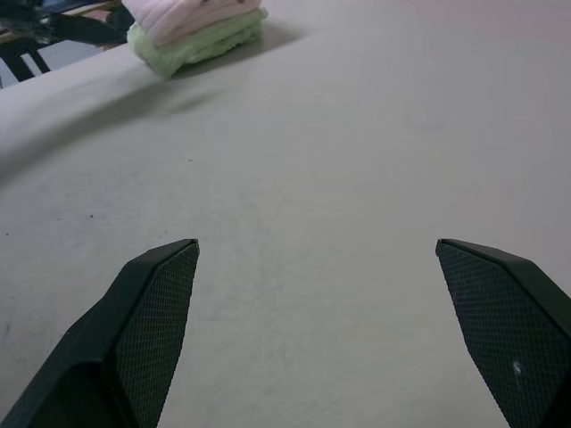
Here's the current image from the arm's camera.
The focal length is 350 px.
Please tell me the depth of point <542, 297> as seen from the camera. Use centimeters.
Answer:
In this image, the depth of point <542, 297> is roughly 6.4 cm.
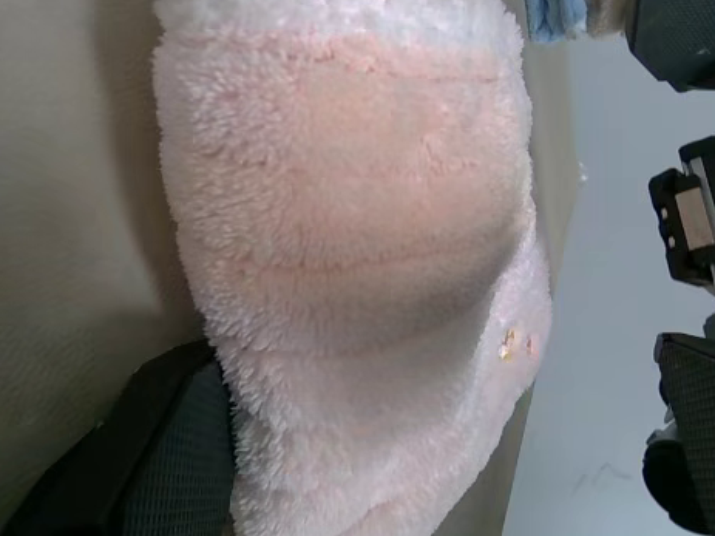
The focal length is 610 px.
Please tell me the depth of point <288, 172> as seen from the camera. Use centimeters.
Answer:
In this image, the depth of point <288, 172> is roughly 7.7 cm.
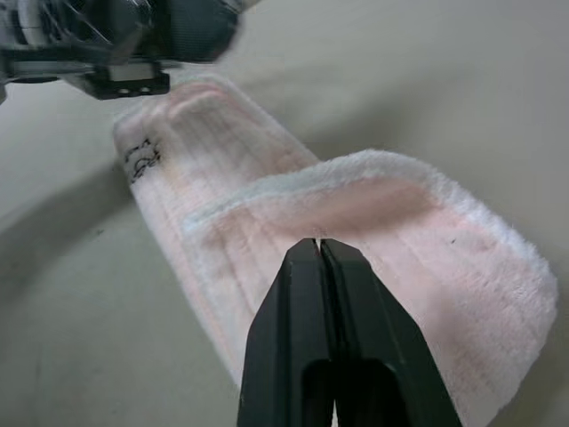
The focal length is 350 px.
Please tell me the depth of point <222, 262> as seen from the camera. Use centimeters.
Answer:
In this image, the depth of point <222, 262> is roughly 14.4 cm.
